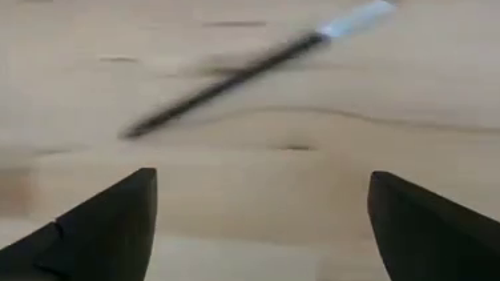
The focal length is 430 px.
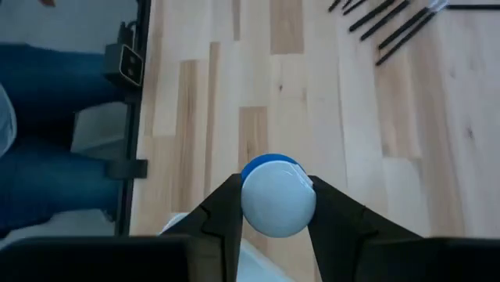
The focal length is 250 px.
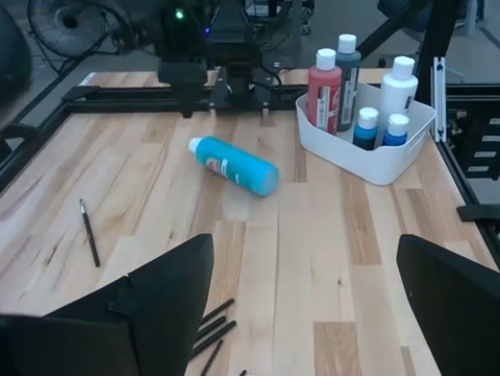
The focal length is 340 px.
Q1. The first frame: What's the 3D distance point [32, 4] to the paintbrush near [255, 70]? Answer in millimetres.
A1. 127

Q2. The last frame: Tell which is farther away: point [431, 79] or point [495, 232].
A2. point [431, 79]

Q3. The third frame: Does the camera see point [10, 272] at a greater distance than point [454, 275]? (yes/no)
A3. Yes.

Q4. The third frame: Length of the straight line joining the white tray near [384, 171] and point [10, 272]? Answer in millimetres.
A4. 525

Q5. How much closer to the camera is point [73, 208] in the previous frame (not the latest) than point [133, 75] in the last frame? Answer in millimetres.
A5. 207

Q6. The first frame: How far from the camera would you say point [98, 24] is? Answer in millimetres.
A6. 214

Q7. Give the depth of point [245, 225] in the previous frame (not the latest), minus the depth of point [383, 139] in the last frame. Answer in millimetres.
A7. -167

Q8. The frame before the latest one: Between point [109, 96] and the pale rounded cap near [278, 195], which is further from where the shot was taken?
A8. point [109, 96]

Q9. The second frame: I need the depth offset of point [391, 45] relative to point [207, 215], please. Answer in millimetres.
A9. 267

